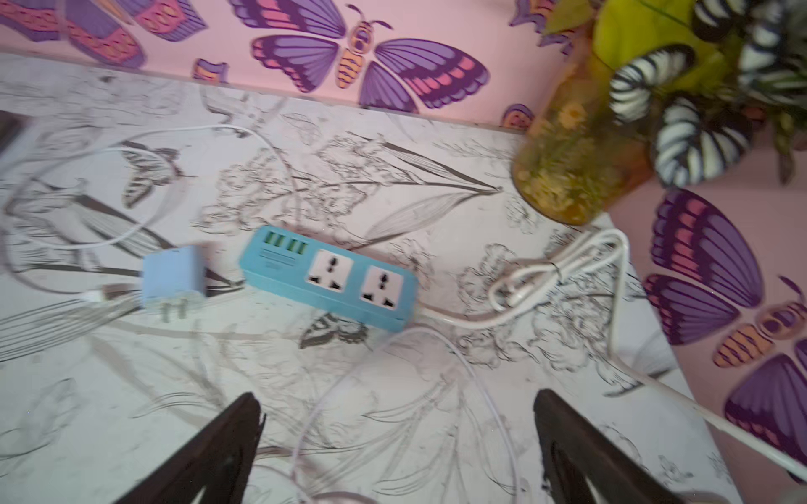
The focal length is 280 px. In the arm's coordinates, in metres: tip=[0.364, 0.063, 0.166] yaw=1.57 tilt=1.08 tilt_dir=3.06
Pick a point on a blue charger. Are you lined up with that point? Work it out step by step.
Blue charger: at (172, 282)
Spot straight below the gripper: (365, 439)
Offset right in the picture ~ -0.170 m
Offset up in the picture ~ 0.099 m
Picture right, in the arm's axes = (cos(yaw), sin(yaw)) = (cos(1.57), sin(1.57)) = (0.001, 1.000)
Picture up, in the arm's axes = (-sin(yaw), cos(yaw)) = (-1.000, 0.001)
Move = offset right * picture right + offset up * picture up = -0.170 * (0.001, 1.000) + 0.099 * (-1.000, 0.001) = (-0.099, -0.170) m
Target = tip + move = (0.364, 0.063) + (-0.099, -0.170) = (0.265, -0.107) m
Distance to move = sqrt((-0.099)**2 + (-0.170)**2) = 0.197 m
Lined up (within 0.02 m)? 0.197 >= 0.02, so no
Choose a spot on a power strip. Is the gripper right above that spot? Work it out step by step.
Power strip: at (327, 279)
Spot straight below the gripper: (365, 439)
Offset right in the picture ~ -0.045 m
Offset up in the picture ~ 0.111 m
Picture right, in the arm's axes = (cos(yaw), sin(yaw)) = (cos(1.57), sin(1.57)) = (0.001, 1.000)
Picture up, in the arm's axes = (-sin(yaw), cos(yaw)) = (-1.000, 0.001)
Move = offset right * picture right + offset up * picture up = -0.045 * (0.001, 1.000) + 0.111 * (-1.000, 0.001) = (-0.111, -0.045) m
Target = tip + move = (0.364, 0.063) + (-0.111, -0.045) = (0.253, 0.018) m
Distance to move = sqrt((-0.111)**2 + (-0.045)**2) = 0.120 m
Lined up (within 0.02 m)? 0.120 >= 0.02, so no
